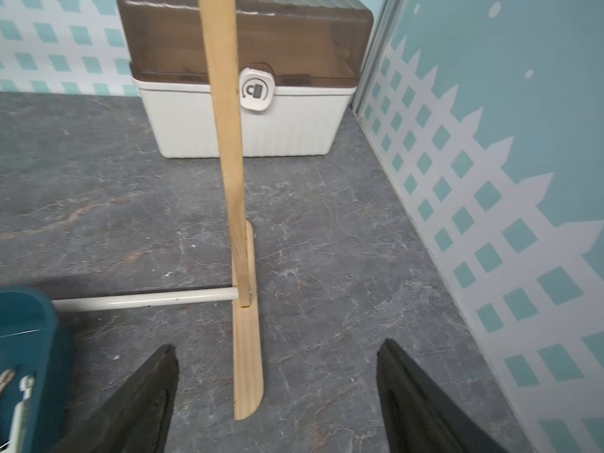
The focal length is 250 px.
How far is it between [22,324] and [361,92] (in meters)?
0.728

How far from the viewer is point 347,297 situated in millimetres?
348

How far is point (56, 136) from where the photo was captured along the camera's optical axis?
398mm

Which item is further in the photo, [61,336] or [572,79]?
[572,79]

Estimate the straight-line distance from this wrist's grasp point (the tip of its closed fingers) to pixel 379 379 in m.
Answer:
0.038

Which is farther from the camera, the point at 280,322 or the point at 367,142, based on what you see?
the point at 367,142

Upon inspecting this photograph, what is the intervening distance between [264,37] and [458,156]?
32.6 cm

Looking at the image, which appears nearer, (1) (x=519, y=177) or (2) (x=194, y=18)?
(2) (x=194, y=18)

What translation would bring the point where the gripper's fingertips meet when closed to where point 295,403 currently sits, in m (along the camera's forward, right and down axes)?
(0.172, 0.002, 0.123)

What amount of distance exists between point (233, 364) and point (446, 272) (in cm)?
36.3

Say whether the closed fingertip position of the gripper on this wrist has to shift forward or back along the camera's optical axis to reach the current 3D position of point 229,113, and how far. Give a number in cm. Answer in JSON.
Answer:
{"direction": "forward", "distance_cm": 2.3}

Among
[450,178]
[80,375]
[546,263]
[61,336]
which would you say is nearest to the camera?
[61,336]

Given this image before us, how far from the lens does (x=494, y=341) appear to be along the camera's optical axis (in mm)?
376

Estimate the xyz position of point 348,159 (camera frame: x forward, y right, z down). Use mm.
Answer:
(513, 90, -124)

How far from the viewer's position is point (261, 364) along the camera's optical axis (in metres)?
0.280

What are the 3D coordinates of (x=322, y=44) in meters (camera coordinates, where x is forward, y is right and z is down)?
(0.342, 0.026, -0.230)

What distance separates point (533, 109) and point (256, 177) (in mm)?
366

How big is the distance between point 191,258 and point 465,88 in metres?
0.454

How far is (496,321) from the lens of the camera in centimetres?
37.2

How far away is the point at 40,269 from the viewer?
0.278 m

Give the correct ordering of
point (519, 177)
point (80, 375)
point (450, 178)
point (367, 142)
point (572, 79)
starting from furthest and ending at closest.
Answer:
point (367, 142) > point (450, 178) > point (519, 177) > point (572, 79) > point (80, 375)

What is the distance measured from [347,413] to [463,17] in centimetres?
51.5

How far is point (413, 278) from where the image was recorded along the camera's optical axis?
38.8 centimetres

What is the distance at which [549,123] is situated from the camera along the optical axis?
0.988 ft

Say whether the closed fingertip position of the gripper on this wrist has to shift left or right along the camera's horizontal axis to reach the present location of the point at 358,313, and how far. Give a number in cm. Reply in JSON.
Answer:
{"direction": "right", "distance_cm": 8.0}

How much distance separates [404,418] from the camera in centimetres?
7.4

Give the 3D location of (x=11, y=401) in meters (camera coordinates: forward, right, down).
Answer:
(0.209, -0.268, 0.151)
